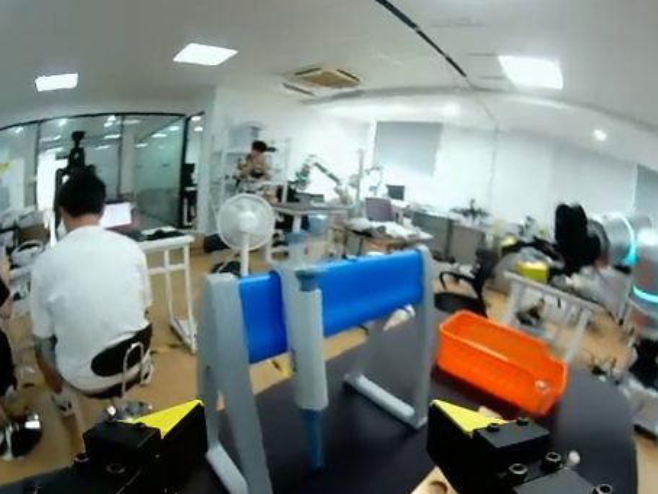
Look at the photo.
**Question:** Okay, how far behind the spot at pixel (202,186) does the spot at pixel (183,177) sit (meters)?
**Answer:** 0.70

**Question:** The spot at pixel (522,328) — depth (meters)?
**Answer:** 2.12

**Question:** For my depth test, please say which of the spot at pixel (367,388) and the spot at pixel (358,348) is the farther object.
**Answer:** spot at pixel (358,348)

